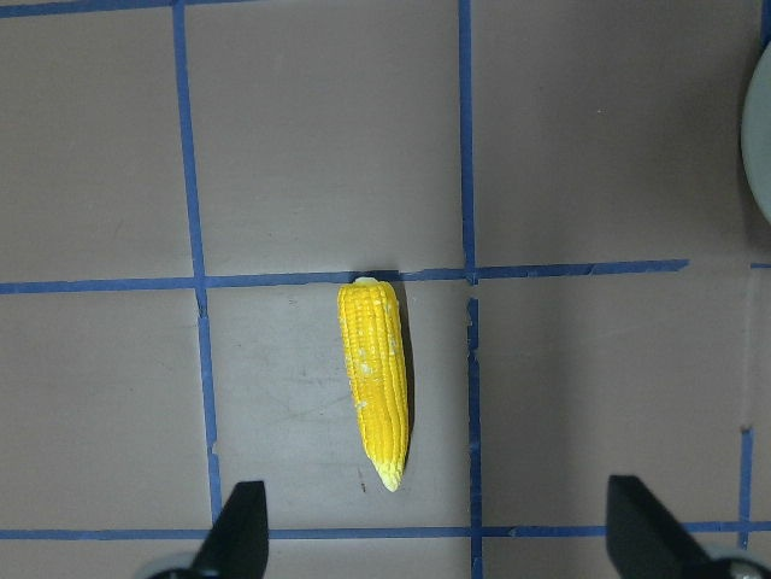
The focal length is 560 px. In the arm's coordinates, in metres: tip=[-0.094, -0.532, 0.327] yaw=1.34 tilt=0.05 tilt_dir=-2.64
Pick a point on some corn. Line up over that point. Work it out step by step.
Corn: at (368, 306)
Going straight down, the gripper lands at: (418, 327)
Offset right in the image: about -0.041 m
Offset up in the image: about 0.024 m
Image right, in the arm's axes = (cos(yaw), sin(yaw)) = (cos(1.34), sin(1.34)) = (0.229, 0.973)
Image up, in the arm's axes = (-sin(yaw), cos(yaw)) = (-0.973, 0.229)
Move = offset right * image right + offset up * image up = -0.041 * (0.229, 0.973) + 0.024 * (-0.973, 0.229) = (-0.033, -0.034) m
New position = tip + move = (-0.094, -0.532) + (-0.033, -0.034) = (-0.127, -0.566) m
Length of the move = sqrt((-0.033)^2 + (-0.034)^2) = 0.047 m
Lined up already (within 0.02 m)? 0.047 >= 0.02, so no
